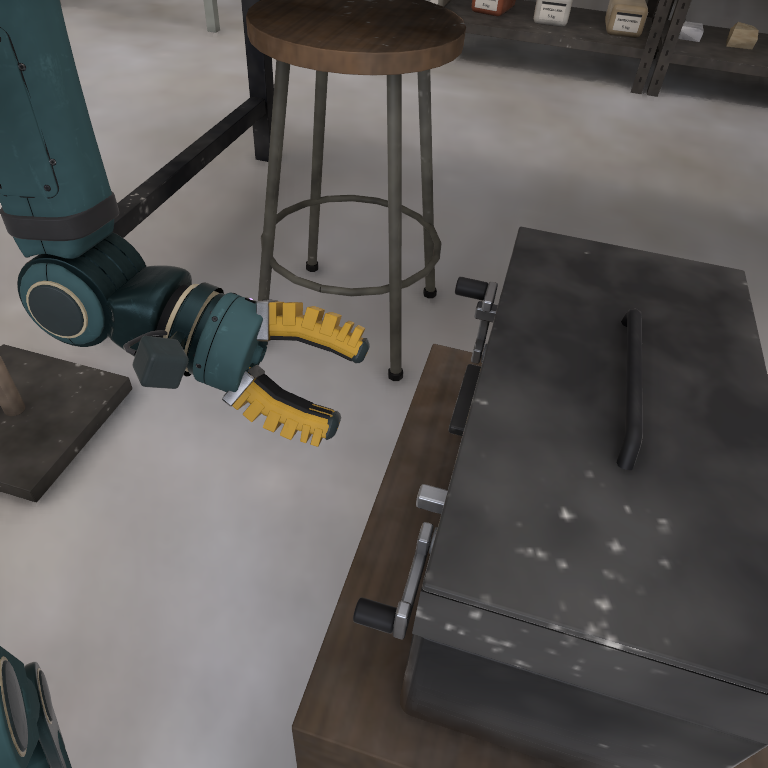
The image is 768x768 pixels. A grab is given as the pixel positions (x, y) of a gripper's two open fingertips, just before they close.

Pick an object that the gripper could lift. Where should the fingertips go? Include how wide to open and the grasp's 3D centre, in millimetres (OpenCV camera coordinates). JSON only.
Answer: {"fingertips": [[603, 380], [652, 391]], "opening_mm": 31, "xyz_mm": [158, 1, 406]}

